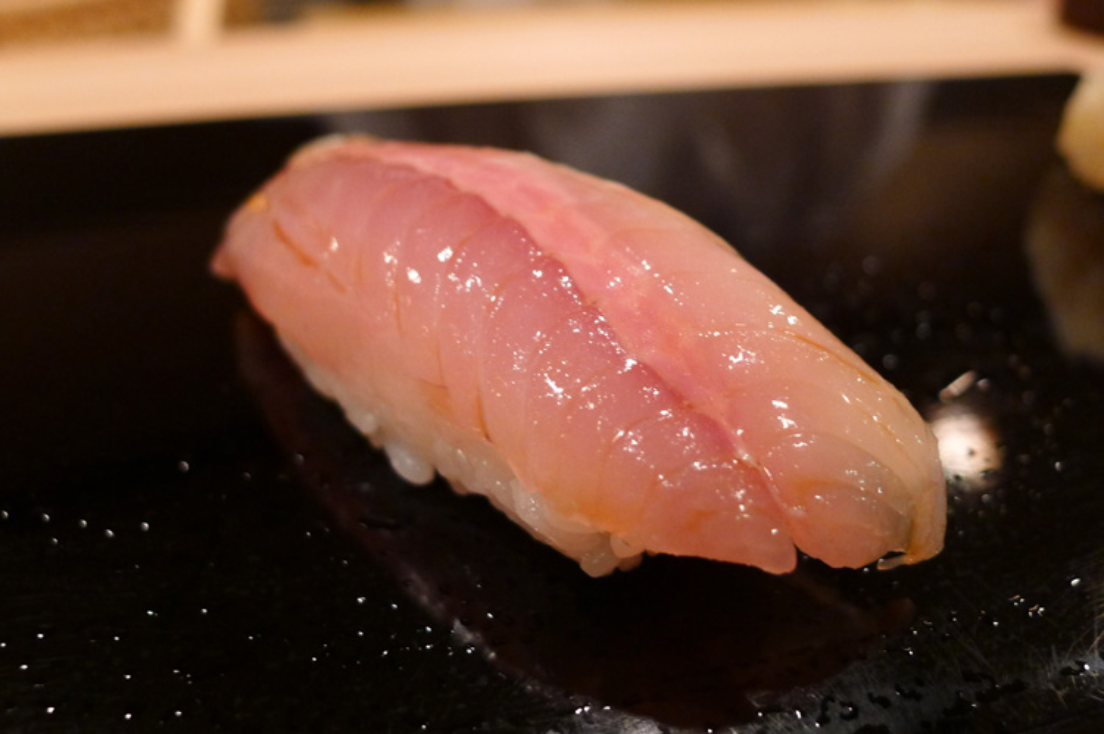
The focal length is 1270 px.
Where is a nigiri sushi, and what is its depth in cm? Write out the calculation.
Pixel: (583, 361)
Edge pixels: (242, 208), (942, 525)
Apparent size = √((942 - 242)² + (525 - 208)²) = 768 px
True size ≈ 6.7 cm
Depth = focal length × true size / apparent size = 1270 × 6.7 / 768 = 11.1 cm
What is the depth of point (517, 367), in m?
0.109
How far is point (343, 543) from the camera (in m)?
0.117
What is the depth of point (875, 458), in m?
0.100
